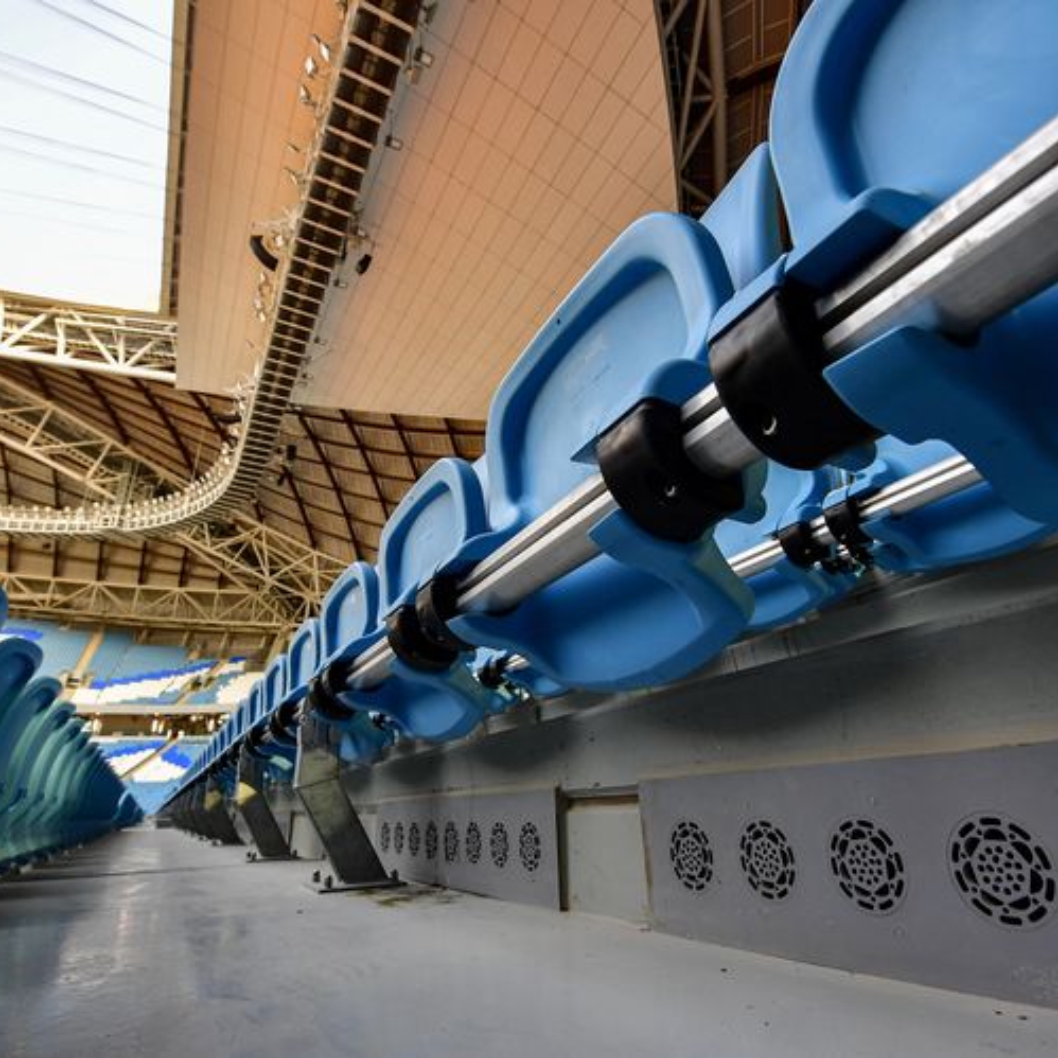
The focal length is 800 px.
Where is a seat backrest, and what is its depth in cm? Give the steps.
Position in the image: (598, 359)
Edges: (492, 524), (700, 227)
Span in the image = √((700 − 492)² + (524 − 227)²) = 363 px
True span ≈ 36.5 cm
Distance = focal length × true span / span in the image = 800 × 36.5 / 363 = 80.4 cm
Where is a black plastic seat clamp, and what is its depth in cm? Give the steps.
Position in the image: (785, 382)
Edges: (749, 308), (821, 465)
Span in the image = √((821 − 749)² + (465 − 308)²) = 173 px
True span ≈ 10.5 cm
Distance = focal length × true span / span in the image = 800 × 10.5 / 173 = 48.6 cm
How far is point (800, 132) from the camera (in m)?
0.510
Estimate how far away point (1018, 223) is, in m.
0.403
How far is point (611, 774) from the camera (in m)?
1.066
